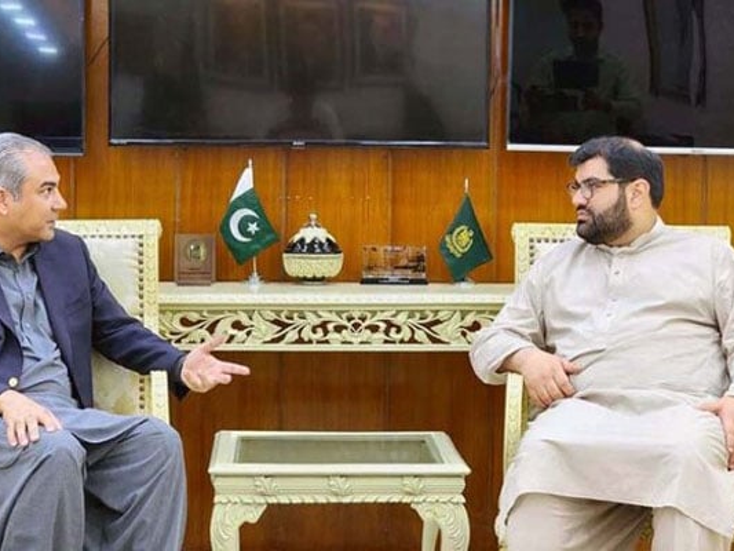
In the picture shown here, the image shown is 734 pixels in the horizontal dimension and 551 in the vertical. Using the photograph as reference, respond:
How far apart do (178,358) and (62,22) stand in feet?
3.96

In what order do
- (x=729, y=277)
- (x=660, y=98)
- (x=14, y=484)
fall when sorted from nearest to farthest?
1. (x=14, y=484)
2. (x=729, y=277)
3. (x=660, y=98)

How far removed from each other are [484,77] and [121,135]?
3.64 ft

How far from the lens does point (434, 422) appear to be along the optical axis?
3.68m

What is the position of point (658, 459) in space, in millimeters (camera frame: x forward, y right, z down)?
(2519, 635, 400)

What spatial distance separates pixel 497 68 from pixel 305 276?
2.93 ft

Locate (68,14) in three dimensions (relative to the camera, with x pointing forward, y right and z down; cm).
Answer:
(338, -88, -77)

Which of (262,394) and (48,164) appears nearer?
(48,164)

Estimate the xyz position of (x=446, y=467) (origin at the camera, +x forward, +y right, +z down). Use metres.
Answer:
(2.79, 0.19, 0.47)

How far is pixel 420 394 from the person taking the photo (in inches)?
145

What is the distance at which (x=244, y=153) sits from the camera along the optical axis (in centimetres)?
357

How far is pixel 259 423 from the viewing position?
3.64 m

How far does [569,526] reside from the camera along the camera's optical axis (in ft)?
8.49

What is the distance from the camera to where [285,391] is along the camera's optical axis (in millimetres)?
3643

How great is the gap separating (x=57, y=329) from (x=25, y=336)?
79mm

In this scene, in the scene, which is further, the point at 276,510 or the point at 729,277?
the point at 276,510

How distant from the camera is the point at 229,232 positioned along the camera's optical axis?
339 cm

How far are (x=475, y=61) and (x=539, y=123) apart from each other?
27 centimetres

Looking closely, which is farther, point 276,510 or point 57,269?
point 276,510

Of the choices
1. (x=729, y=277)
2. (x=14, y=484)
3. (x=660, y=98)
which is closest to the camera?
(x=14, y=484)

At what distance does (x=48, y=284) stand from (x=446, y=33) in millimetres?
1466

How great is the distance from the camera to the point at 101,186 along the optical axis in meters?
3.55

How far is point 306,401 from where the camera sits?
3.65 m
